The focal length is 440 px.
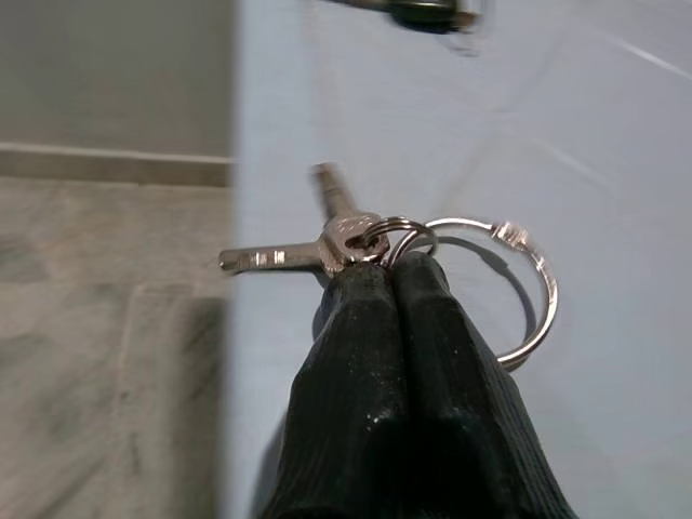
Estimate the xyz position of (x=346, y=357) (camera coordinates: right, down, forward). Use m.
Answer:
(0.000, 0.017, 0.068)

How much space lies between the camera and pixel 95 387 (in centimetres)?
76.8

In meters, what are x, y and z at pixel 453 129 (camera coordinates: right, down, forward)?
(0.037, -0.041, 0.148)

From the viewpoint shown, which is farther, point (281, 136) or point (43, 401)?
point (43, 401)

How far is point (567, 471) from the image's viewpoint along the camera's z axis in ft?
0.278

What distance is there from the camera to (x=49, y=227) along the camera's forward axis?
898 mm

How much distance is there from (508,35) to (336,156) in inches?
4.69

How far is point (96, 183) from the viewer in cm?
98.1

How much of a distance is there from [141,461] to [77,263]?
406 millimetres

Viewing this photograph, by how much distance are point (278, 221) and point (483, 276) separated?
0.188 feet

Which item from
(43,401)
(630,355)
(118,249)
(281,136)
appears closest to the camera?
(630,355)

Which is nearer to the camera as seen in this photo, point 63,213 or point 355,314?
point 355,314

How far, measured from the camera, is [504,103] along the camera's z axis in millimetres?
163

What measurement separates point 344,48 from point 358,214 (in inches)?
3.33

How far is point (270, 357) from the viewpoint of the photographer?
8.9 centimetres

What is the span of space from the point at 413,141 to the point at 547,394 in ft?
0.278

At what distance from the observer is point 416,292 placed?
88mm

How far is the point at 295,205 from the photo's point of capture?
0.381ft

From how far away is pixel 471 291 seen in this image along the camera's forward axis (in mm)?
116

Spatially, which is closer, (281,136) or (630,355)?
(630,355)

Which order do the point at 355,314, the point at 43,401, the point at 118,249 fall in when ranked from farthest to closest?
the point at 118,249, the point at 43,401, the point at 355,314

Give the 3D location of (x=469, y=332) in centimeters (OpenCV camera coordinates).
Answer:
(2.0, 1.3, 7.1)

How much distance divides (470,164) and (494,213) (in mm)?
21
